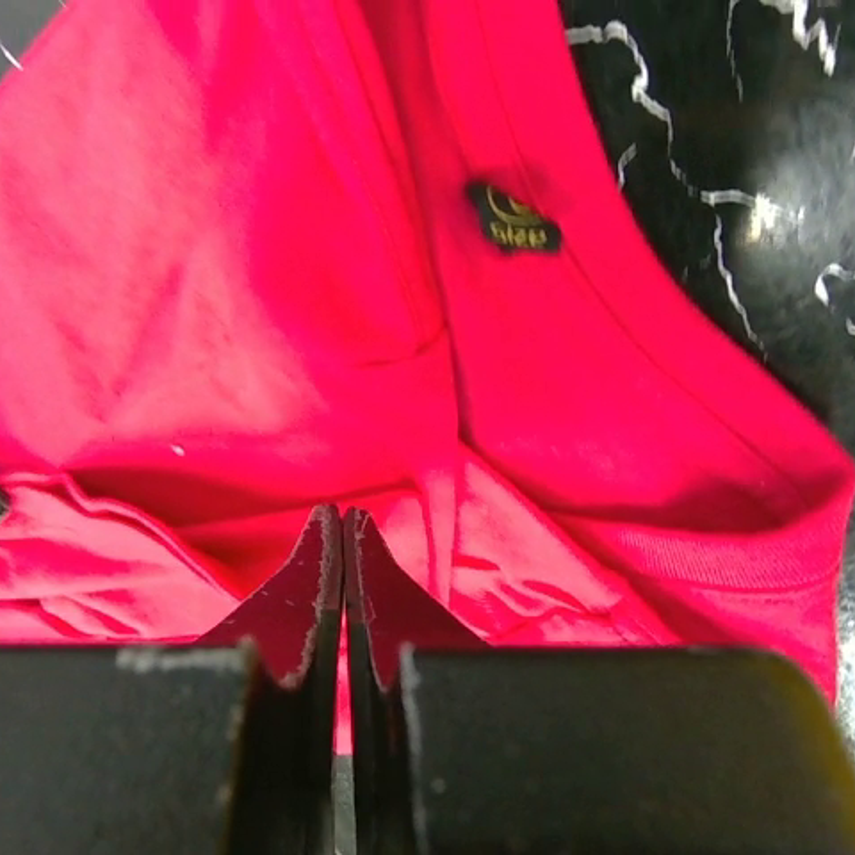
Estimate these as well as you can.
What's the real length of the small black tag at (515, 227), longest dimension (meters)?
About 0.018 m, I think.
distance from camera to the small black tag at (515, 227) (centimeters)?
I'd estimate 13.2 cm.
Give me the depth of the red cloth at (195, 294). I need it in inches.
6.3 in from the camera.
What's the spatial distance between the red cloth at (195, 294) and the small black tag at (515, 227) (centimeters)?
approx 7.3 cm
